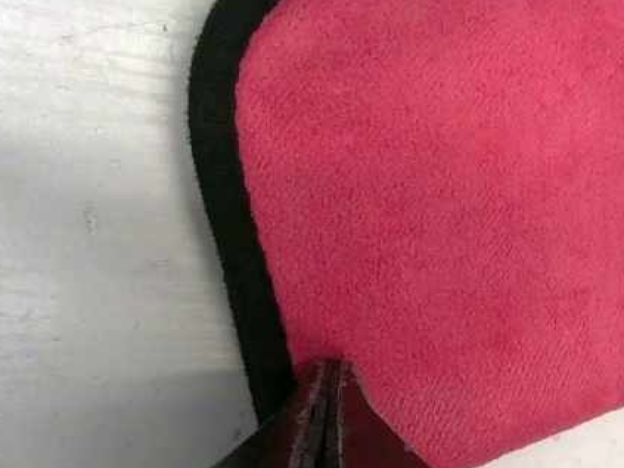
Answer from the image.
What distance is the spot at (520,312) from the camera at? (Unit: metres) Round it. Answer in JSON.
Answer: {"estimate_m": 0.16}
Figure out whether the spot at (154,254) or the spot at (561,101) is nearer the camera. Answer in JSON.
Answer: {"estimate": "spot at (154,254)"}
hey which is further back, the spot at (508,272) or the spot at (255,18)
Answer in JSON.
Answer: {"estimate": "spot at (508,272)"}
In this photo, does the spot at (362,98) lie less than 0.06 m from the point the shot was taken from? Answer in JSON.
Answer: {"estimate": false}
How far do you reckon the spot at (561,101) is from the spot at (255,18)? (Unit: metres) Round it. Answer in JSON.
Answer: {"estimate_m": 0.08}
